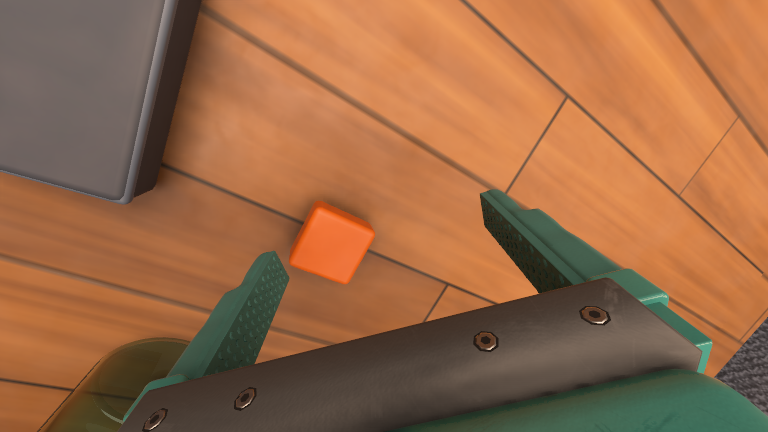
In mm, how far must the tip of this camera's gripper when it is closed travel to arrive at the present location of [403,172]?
74

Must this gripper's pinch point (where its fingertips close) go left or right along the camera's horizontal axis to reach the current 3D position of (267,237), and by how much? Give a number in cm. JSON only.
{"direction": "left", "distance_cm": 8.0}

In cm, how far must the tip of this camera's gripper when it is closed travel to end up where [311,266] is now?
6.1

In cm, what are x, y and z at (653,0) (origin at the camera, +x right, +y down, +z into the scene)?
(20.4, -16.3, 21.4)

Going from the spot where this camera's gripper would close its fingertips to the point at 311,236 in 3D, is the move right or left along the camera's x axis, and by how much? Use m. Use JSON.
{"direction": "left", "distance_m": 0.044}

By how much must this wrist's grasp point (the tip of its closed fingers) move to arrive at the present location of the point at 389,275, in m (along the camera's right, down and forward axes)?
(0.007, 0.038, 0.083)

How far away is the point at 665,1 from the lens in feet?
0.712

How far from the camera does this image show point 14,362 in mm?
186

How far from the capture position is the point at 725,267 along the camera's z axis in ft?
1.143

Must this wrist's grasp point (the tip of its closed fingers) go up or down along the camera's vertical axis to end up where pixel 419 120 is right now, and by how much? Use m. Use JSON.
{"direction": "up", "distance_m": 0.079}

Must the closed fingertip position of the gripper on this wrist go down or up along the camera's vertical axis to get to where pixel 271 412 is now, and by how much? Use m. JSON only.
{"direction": "down", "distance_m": 0.026}

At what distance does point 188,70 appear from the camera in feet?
0.525

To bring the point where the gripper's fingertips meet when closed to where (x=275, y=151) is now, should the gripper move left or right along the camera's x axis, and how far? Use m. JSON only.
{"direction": "left", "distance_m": 0.068}

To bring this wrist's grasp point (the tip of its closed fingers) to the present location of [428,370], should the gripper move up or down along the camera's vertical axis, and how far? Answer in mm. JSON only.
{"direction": "down", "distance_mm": 17}

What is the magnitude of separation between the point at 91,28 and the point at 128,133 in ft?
0.140

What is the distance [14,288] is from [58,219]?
54 mm

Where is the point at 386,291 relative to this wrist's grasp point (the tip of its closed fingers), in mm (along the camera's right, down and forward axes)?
(5, 52, 87)

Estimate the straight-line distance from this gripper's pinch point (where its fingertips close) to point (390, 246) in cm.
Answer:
7.6

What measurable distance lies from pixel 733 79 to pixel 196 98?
440 millimetres

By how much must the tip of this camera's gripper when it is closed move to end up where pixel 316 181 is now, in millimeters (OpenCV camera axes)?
(-44, -36, 44)
